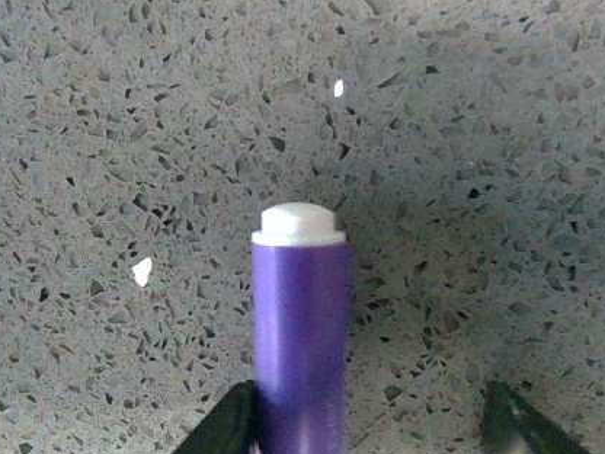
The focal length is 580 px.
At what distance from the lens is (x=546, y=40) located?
0.311ft

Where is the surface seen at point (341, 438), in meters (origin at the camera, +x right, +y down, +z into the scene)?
(0.007, 0.036, 0.097)

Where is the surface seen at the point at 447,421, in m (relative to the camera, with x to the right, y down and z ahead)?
(0.026, 0.034, 0.100)

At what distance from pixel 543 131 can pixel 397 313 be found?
0.04 metres

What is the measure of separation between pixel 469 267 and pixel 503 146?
0.068ft

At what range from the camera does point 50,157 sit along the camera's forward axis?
4.26 inches

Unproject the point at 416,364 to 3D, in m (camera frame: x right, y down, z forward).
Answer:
(0.020, 0.024, 0.100)

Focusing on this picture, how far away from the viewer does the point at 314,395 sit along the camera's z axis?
92 mm

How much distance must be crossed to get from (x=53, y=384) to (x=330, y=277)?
61 millimetres

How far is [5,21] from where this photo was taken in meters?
0.11

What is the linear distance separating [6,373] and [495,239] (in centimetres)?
9.5

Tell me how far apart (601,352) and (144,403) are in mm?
83

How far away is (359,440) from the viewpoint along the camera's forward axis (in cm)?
10.2

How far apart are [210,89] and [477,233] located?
5.2 centimetres

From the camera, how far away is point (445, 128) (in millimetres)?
98

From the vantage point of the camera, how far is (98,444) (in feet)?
0.36

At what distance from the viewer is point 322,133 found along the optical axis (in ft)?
0.33

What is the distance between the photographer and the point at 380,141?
9.9 cm
